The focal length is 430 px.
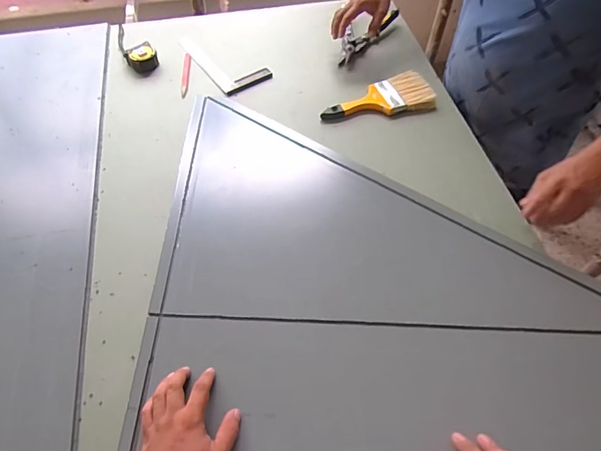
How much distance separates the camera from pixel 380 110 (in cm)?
92.0

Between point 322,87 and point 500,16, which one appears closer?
point 500,16

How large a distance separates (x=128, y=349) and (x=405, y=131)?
2.194ft

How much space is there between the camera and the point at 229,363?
2.013 feet

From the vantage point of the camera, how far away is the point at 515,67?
834mm

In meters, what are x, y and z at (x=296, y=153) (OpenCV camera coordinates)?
(-0.010, -0.141, 0.833)

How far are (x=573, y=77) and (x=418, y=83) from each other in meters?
0.27

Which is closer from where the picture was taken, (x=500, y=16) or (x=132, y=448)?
(x=132, y=448)

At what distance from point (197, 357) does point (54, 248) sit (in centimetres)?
31.6

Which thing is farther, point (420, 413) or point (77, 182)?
point (77, 182)

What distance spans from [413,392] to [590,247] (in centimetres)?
154.3

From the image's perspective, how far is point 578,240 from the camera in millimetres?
1818

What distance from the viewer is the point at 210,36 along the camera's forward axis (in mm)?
1020

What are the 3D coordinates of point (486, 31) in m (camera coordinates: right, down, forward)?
(0.349, -0.368, 0.836)

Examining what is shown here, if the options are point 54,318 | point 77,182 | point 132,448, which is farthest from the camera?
point 77,182

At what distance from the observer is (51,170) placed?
31.11 inches

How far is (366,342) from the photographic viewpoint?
2.224 ft

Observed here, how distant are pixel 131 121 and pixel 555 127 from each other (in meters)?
0.88

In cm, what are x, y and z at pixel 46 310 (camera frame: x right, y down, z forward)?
(-39.8, 13.3, 63.7)

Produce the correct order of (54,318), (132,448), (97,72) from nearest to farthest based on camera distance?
(132,448) → (54,318) → (97,72)

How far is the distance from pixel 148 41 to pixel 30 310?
67.7 cm

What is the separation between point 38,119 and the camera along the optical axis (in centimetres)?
86.8

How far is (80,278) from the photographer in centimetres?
67.6
